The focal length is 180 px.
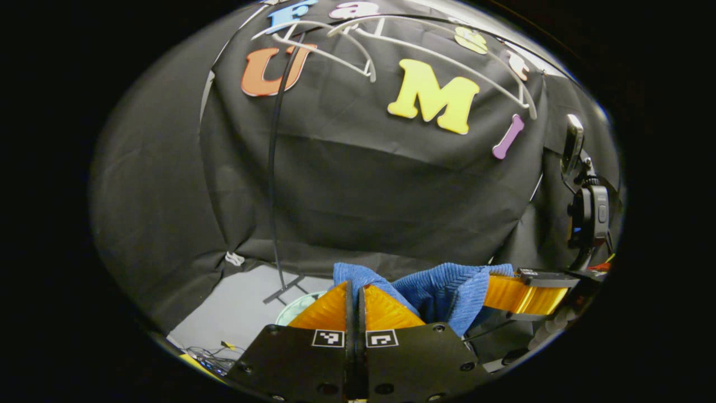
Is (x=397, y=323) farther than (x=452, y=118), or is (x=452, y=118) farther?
(x=452, y=118)

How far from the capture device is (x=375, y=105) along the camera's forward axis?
1.698 ft

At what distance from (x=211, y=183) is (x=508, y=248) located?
5.212ft

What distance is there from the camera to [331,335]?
62 mm

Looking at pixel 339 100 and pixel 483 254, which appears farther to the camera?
pixel 483 254

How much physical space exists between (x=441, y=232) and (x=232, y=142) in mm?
1058

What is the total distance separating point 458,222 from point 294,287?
3.032 feet

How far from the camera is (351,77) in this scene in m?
0.463

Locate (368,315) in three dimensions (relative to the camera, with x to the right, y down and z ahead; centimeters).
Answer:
(0.6, 7.3, 8.7)

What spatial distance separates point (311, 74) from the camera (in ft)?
1.491

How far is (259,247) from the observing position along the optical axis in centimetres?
88.1

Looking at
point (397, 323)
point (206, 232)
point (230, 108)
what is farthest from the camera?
point (206, 232)

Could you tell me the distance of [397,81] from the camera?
1.516 feet

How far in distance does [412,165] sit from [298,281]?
0.854 m

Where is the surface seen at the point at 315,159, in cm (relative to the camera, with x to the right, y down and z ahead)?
(-15.5, -19.7, 62.1)

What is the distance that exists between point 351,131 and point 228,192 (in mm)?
656

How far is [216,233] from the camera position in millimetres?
761

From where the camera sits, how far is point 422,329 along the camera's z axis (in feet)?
0.205

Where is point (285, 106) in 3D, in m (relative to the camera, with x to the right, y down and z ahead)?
(-0.266, -0.418, 0.520)

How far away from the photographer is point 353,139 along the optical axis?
0.581 meters

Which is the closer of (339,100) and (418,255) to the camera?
(339,100)

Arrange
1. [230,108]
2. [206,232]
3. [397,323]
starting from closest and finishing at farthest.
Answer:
1. [397,323]
2. [230,108]
3. [206,232]

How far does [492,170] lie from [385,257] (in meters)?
0.703
